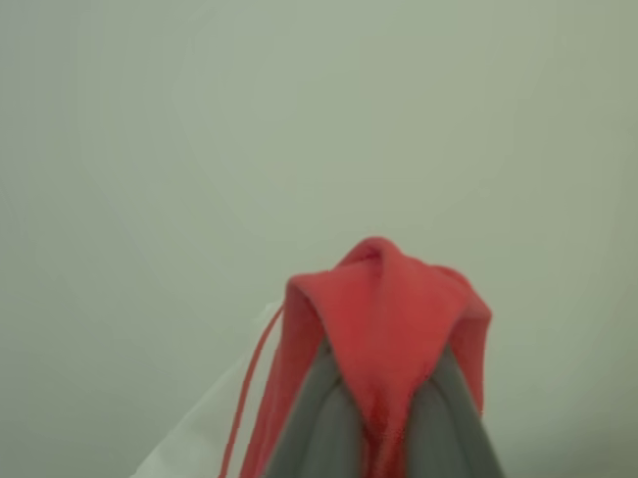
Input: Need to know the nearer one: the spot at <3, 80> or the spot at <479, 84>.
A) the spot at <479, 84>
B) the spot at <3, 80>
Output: B
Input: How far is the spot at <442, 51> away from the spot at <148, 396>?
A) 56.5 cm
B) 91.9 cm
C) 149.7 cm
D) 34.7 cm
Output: A
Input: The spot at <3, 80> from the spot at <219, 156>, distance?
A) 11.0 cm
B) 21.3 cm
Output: B
